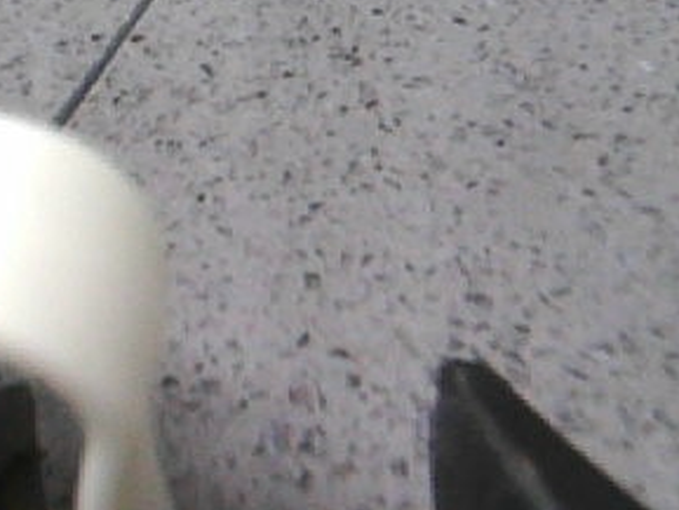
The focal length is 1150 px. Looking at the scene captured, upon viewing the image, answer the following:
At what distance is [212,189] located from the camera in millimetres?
185

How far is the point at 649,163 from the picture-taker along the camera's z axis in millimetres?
193

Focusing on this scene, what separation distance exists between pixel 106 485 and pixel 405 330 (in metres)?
0.102

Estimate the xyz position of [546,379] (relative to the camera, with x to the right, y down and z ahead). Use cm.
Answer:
(2.8, 1.7, 16.3)

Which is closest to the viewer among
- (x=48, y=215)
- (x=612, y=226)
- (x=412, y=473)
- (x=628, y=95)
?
(x=48, y=215)

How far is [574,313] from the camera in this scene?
171mm

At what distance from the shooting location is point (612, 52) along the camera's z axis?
0.696ft

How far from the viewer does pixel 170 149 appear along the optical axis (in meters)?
0.191

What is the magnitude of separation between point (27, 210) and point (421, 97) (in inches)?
5.75

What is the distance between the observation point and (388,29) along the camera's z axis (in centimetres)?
21.5

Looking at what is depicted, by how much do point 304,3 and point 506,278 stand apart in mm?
75

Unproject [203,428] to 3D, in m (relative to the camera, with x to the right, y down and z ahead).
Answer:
(-0.018, 0.023, 0.155)

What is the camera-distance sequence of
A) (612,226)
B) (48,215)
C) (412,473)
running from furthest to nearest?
(612,226) > (412,473) > (48,215)

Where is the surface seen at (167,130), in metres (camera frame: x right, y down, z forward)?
(-0.029, -0.021, 0.194)

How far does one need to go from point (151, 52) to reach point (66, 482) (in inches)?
3.63

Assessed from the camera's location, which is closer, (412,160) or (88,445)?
(88,445)

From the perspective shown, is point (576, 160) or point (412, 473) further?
point (576, 160)

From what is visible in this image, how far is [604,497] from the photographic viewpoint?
9.2 centimetres

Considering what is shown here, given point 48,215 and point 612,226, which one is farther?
point 612,226

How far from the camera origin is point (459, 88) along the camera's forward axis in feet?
0.669

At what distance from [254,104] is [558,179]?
0.052 meters

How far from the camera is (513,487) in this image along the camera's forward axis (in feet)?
0.301
